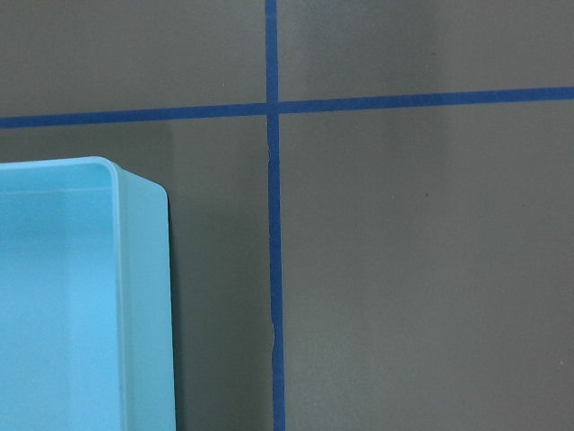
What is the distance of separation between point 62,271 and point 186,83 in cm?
20.6

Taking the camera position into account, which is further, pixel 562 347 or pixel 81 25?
pixel 81 25

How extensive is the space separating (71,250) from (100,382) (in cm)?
12.2

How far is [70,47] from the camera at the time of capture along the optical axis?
15.23 inches

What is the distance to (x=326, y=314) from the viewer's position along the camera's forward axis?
36.0cm

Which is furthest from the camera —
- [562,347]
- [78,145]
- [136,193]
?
[78,145]

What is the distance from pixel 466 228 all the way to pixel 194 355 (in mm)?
262

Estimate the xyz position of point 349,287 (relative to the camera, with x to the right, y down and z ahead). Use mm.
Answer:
(54, 64, 359)

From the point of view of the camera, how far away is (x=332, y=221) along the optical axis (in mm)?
361

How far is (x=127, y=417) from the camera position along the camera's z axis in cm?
26.7

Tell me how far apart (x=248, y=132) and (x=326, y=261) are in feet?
0.44

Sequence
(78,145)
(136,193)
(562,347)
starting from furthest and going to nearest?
(78,145) > (562,347) > (136,193)

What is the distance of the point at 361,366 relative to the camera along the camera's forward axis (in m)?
0.36

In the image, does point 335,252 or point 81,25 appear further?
point 81,25

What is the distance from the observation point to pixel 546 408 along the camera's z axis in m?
0.34

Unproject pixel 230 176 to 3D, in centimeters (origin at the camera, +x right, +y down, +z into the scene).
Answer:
(-5.0, -3.4, 37.0)

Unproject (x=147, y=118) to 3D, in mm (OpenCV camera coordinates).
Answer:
(-128, -88, 379)

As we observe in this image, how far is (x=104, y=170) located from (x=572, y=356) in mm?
400

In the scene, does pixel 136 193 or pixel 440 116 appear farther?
pixel 440 116

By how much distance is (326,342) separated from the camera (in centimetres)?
36.0

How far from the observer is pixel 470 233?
350 millimetres

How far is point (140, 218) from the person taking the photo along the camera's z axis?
30.4cm

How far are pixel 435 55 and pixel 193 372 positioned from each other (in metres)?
0.35
